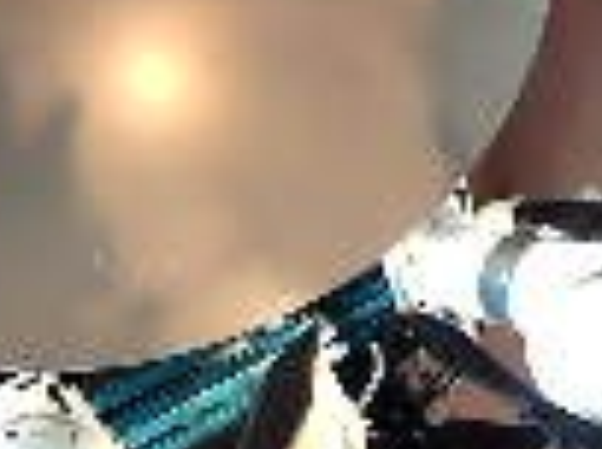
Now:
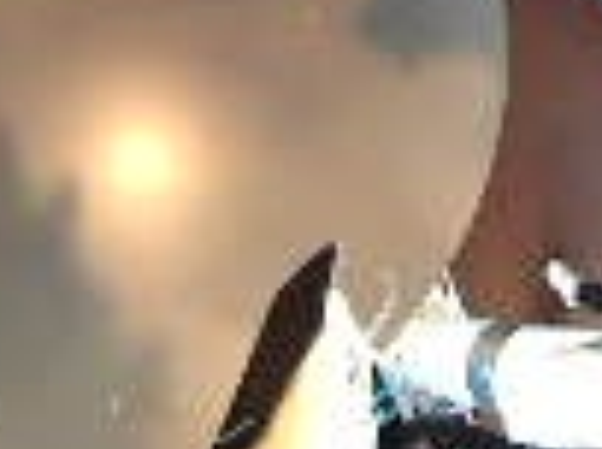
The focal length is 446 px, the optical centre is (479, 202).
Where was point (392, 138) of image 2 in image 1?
[430, 28]
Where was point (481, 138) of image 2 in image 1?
[518, 48]
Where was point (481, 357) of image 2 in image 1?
[495, 268]
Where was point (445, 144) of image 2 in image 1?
[482, 45]
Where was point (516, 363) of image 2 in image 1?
[536, 271]
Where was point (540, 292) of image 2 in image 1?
hidden
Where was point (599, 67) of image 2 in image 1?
out of view
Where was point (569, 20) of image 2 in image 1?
out of view
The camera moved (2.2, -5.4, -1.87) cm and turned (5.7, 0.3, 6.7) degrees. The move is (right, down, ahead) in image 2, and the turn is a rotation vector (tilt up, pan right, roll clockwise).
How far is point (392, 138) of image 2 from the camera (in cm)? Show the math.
Same point in image 1: (430, 28)
Lens distortion: too large to triangulate
Depth ≈ 44.1 cm
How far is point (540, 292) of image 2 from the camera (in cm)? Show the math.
Same point in image 1: hidden, so can't triangulate
Depth ≈ 179.9 cm
